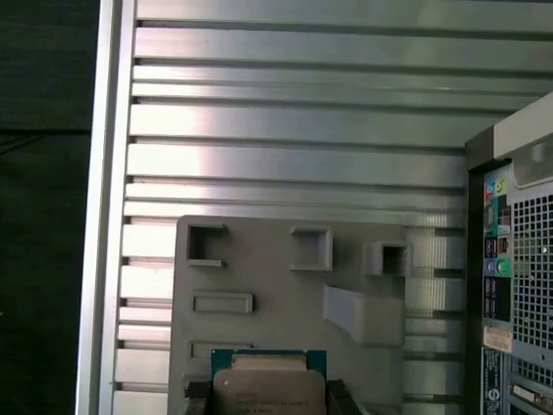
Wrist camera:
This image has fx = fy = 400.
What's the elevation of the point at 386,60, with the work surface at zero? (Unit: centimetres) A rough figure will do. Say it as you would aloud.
Zero centimetres
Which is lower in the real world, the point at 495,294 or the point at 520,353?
The point at 495,294
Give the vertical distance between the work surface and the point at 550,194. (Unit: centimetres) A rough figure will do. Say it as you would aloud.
Ten centimetres
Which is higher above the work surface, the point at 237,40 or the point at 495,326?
The point at 495,326
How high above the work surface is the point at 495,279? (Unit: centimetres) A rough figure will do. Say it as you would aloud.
Three centimetres
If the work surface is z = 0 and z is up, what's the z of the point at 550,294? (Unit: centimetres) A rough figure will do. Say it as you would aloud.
Ten centimetres
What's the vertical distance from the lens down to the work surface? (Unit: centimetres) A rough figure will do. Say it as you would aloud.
Thirty-eight centimetres
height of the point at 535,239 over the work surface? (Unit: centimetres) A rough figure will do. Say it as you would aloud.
Eight centimetres
